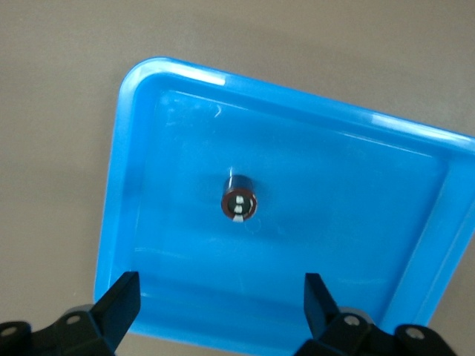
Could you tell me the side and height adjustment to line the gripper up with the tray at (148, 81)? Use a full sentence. The planar move that aligns the end effector with the tray at (148, 81) is 6.3 centimeters left and 13.6 centimeters up.
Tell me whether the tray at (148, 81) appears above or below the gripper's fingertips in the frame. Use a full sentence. In the frame, the tray at (148, 81) is above the gripper's fingertips.
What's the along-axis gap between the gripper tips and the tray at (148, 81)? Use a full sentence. Along where the gripper points, the separation between its tips and the tray at (148, 81) is 7.7 centimeters.
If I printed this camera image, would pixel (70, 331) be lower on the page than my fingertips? Yes.
